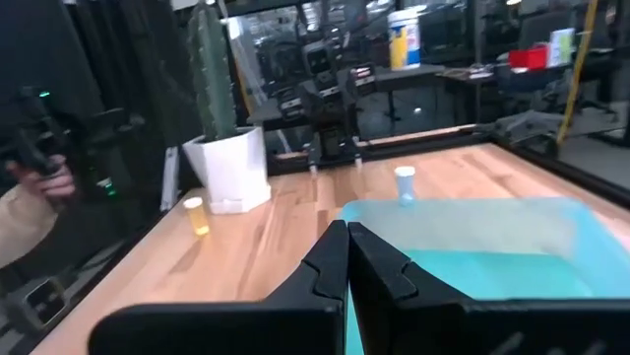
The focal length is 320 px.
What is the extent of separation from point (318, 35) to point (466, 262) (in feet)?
1.449

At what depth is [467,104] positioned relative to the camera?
2.672m

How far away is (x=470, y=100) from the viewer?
2.646 meters

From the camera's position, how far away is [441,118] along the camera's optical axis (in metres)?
3.013

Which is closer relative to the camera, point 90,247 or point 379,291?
point 379,291

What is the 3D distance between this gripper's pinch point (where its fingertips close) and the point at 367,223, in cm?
30.7

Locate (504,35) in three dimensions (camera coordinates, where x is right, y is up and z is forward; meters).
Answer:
(1.841, 1.427, 3.177)

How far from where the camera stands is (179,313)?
36 mm

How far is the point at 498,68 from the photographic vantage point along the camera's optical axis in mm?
2144

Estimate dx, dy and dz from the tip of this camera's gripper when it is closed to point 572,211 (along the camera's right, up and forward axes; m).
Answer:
(0.244, -0.014, 0.212)

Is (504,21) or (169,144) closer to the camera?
(169,144)

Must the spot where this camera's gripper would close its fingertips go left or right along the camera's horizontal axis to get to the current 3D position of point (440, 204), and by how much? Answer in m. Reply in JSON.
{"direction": "right", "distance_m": 0.129}

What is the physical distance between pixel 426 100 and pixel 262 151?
2.859m

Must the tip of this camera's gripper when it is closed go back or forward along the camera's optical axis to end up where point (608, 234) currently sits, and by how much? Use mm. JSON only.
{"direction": "forward", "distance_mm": 161}

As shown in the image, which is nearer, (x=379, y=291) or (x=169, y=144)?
(x=379, y=291)

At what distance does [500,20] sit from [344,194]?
3.467 meters

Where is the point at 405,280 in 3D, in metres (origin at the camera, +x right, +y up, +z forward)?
(0.018, -0.021, 0.066)

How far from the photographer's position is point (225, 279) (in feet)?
1.338

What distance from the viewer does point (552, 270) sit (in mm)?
330

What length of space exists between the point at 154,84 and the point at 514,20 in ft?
11.729

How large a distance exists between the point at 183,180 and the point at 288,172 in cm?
23.7

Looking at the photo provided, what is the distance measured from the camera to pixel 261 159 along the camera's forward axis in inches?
23.57

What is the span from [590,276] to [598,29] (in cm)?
323.0

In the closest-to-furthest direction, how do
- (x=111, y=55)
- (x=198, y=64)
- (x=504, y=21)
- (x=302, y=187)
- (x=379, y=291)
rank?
(x=379, y=291) → (x=198, y=64) → (x=302, y=187) → (x=111, y=55) → (x=504, y=21)

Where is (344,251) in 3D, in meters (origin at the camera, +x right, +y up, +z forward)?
(0.006, -0.018, 0.082)

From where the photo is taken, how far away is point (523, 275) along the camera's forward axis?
33.1 centimetres

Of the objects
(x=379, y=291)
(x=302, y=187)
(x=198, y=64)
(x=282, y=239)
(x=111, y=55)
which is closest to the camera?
(x=379, y=291)
